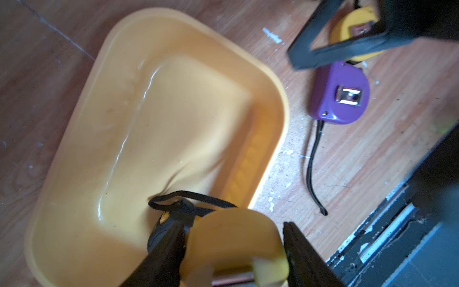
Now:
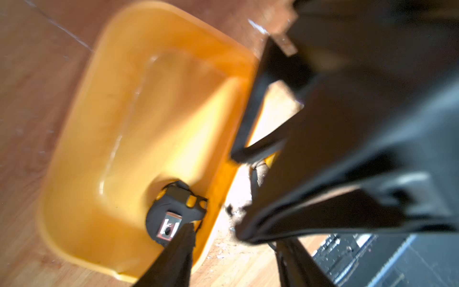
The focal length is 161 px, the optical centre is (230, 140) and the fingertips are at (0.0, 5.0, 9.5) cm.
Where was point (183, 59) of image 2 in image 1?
[192, 67]
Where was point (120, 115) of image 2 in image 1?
[120, 128]
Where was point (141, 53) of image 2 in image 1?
[146, 61]
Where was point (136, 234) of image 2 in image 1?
[136, 255]
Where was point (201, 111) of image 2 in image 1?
[208, 125]
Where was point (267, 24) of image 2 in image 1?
[282, 33]
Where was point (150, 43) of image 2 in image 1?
[157, 52]
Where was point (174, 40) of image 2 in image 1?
[183, 48]
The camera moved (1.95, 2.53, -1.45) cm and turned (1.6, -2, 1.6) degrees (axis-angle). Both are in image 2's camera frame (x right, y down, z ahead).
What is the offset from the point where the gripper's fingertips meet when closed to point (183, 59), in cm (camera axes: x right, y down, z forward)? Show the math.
Match in image 1: (192, 67)
Lens distortion: small
Corrected for the turn = (192, 67) rotated by (-1.6, 2, -1.6) degrees = (196, 74)
Shift in y = 74 - 59 = 15 px
Pixels from centre = 74 - 140 = -66 px
Depth = (focal length · move down - pixels from centre · move ahead) / shift = (161 · 2.53 - (-66) · (-1.45)) / 15 = (407.33 - 95.7) / 15 = 311.63 / 15 = 20.8 cm
Right of the camera ≈ -6.1 cm
Down from the camera ≈ -9.7 cm
Offset = (right, down, depth) - fingertips = (-6.1, -9.7, 20.8) - (0.0, 5.0, 9.5) = (-6.1, -14.7, 11.3) cm
Would closing now pinch that exact spot? no
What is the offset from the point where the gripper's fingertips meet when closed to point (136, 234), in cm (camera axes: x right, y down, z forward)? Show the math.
Match in image 1: (136, 255)
Lens distortion: small
Corrected for the turn = (136, 255) rotated by (-1.6, 2, -1.6) degrees = (145, 262)
Shift in y = 262 - 234 = 28 px
Pixels from centre = 262 - 140 = 122 px
Depth = (focal length · move down - pixels from centre · move ahead) / shift = (161 · 2.53 - 122 · (-1.45)) / 28 = (407.33 - (-176.9)) / 28 = 584.23 / 28 = 20.9 cm
Right of the camera ≈ -12.3 cm
Down from the camera ≈ 11.6 cm
Offset = (right, down, depth) - fingertips = (-12.3, 11.6, 20.9) - (0.0, 5.0, 9.5) = (-12.3, 6.6, 11.4) cm
Would closing now pinch that exact spot? no
